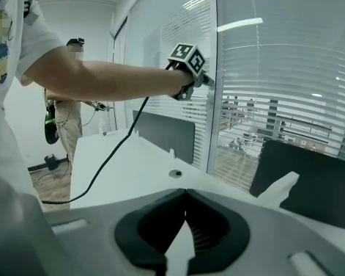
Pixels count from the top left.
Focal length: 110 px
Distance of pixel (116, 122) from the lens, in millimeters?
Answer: It's 2374 millimeters away.
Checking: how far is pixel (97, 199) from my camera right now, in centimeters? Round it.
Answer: 40 centimeters, roughly.
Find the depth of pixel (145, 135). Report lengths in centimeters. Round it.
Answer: The depth is 101 centimeters.
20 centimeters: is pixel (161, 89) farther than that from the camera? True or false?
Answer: true
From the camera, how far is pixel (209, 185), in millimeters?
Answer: About 465 millimeters.
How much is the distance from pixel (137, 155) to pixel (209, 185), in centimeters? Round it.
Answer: It's about 50 centimeters.
